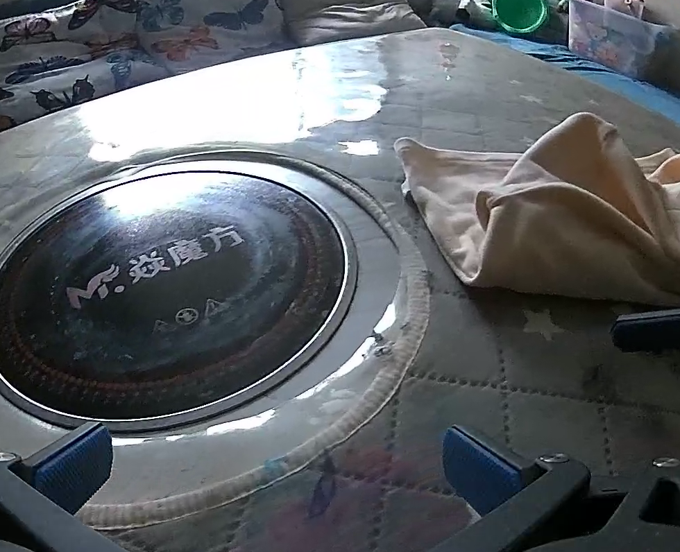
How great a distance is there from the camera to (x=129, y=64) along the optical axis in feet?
4.883

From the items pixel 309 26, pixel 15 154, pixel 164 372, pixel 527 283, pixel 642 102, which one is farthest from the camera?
pixel 309 26

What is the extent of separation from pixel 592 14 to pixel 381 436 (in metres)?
2.091

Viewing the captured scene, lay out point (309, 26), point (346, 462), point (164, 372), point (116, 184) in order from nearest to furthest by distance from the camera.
point (346, 462), point (164, 372), point (116, 184), point (309, 26)

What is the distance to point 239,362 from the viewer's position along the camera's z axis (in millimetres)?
240

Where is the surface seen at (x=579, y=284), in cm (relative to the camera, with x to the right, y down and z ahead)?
(13.2, 0.3, 26.3)

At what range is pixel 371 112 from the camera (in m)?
0.468

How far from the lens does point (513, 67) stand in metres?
0.618

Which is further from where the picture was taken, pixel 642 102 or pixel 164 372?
pixel 642 102

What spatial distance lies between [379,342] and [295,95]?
1.122ft

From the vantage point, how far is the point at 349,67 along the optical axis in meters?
0.581

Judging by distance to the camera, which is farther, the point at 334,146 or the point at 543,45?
the point at 543,45

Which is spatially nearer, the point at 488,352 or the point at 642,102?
the point at 488,352

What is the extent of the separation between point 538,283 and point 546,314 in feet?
0.059

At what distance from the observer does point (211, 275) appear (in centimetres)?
28.8

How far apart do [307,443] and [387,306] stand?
3.63 inches

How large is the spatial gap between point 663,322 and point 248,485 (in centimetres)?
19.7

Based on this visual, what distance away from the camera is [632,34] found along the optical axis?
157.7cm

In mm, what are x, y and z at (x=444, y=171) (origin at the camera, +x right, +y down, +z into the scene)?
(77, -76, 367)

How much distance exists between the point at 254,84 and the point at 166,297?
1.109 feet

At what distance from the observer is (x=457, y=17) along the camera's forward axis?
2058 millimetres

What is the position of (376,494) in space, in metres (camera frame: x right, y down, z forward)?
(0.015, 0.084, 0.187)

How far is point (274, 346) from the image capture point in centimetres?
24.8
